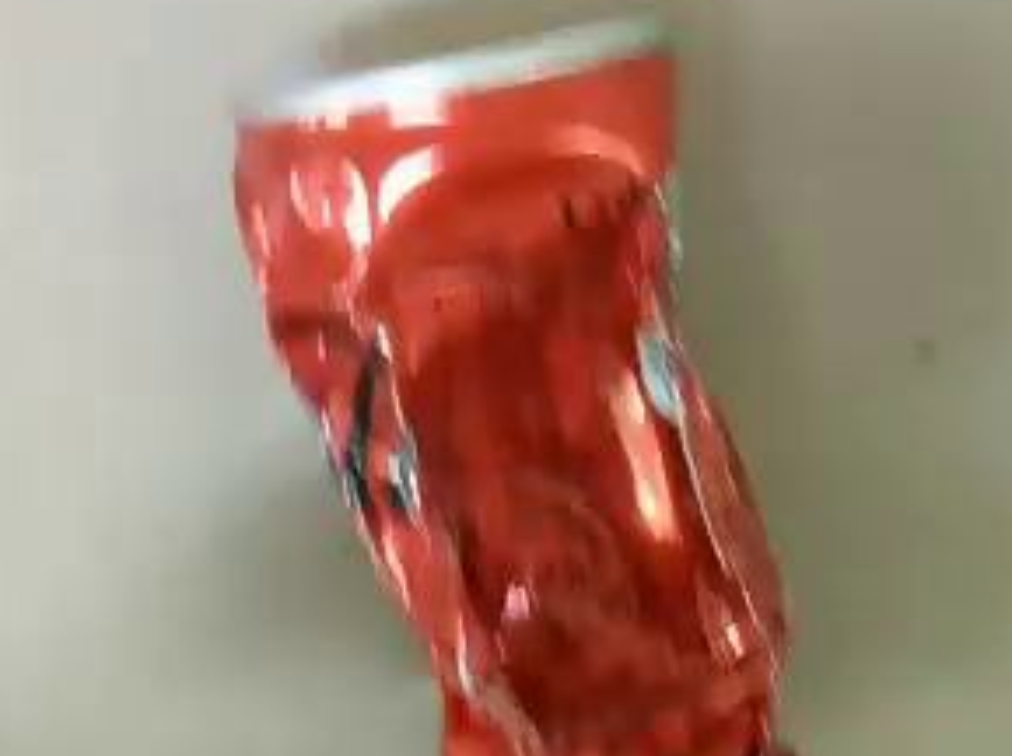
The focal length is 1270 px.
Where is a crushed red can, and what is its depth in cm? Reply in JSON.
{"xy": [453, 218], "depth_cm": 12.2}
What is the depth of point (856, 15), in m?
0.155
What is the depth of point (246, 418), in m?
0.182
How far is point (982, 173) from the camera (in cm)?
16.4
